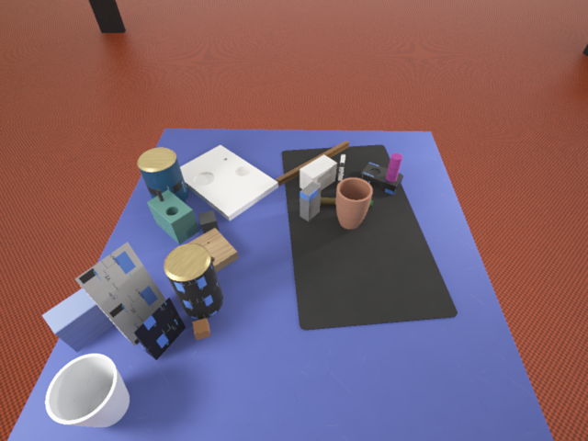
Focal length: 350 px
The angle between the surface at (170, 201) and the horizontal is 1 deg.
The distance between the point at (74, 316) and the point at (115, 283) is 8.8 centimetres.
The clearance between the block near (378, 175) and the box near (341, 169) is 3.8 centimetres.
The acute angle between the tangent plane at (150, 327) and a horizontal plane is 90 deg.
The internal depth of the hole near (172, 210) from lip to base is 2.0 centimetres.
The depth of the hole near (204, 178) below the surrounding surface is 0.6 centimetres.
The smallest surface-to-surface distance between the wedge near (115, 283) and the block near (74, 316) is 2.3 centimetres.
